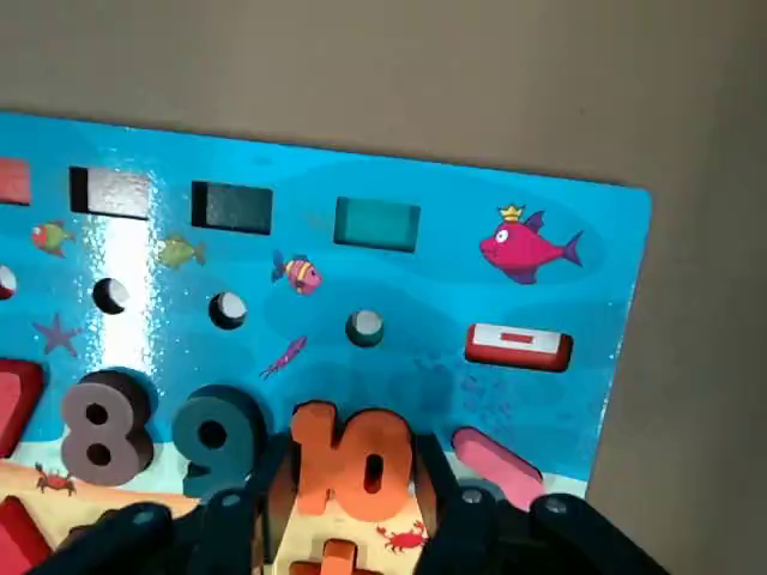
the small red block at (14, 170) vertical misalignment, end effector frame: 9 cm up
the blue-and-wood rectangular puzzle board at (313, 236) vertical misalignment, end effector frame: 7 cm up
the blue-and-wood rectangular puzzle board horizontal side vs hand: Left
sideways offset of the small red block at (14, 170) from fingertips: 11 cm to the left
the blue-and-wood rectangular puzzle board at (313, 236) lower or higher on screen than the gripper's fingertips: Higher
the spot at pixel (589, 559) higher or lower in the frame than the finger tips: Lower
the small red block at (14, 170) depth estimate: 14 cm
